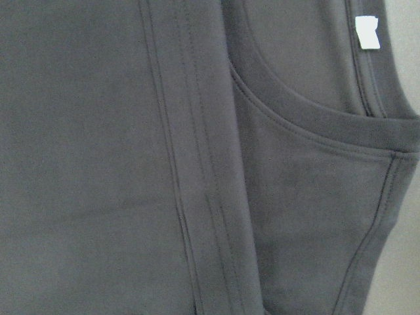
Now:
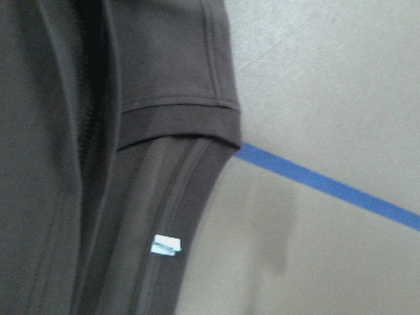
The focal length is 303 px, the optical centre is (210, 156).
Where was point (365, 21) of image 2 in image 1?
out of view
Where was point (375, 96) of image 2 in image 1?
out of view
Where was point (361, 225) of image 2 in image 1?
out of view
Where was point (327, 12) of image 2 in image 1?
out of view
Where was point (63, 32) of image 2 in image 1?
out of view
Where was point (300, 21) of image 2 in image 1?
out of view
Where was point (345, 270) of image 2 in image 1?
out of view
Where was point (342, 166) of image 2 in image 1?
out of view
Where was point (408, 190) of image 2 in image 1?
out of view
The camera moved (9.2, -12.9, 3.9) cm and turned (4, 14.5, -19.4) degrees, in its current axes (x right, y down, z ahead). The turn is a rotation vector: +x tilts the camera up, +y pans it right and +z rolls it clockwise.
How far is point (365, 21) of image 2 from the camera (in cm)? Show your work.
In image 1: out of view, so can't triangulate
Depth ≈ 20.1 cm
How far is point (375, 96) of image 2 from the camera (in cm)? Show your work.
In image 1: out of view, so can't triangulate
Depth ≈ 20.1 cm
